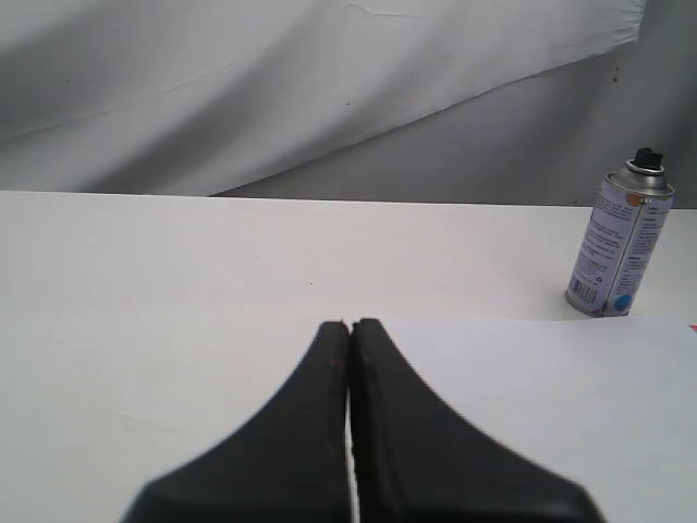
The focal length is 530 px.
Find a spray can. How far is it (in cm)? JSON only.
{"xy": [622, 239], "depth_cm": 49.1}
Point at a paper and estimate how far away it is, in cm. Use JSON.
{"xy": [543, 392], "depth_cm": 42.5}
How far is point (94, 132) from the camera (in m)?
0.874
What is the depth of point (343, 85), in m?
0.972
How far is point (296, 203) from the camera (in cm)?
72.3
